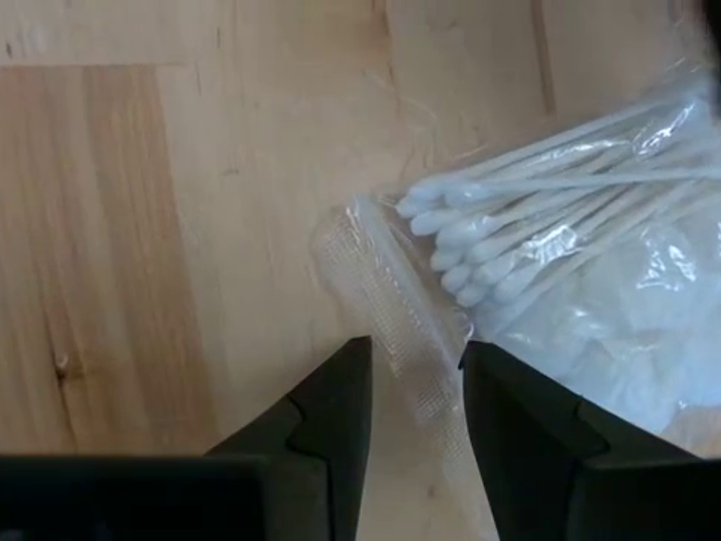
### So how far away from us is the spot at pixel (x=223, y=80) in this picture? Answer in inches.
3.5 inches

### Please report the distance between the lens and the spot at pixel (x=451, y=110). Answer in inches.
4.0 inches

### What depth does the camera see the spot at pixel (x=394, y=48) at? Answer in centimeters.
9.7 centimeters

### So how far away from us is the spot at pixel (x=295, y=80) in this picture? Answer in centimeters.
9.2 centimeters

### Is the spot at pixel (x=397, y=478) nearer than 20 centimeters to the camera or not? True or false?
true

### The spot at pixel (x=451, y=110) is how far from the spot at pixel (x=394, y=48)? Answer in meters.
0.017 meters

